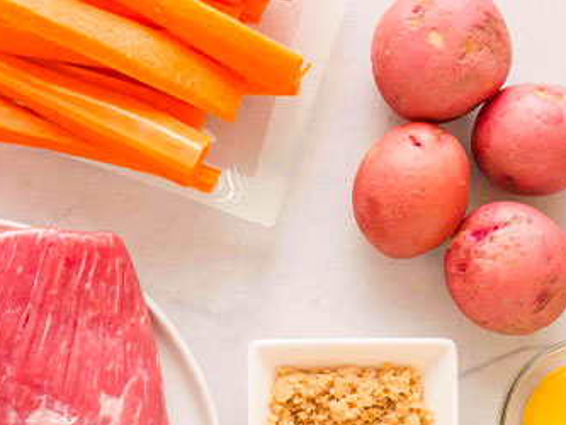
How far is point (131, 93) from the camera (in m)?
0.646
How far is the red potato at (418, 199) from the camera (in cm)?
63.0
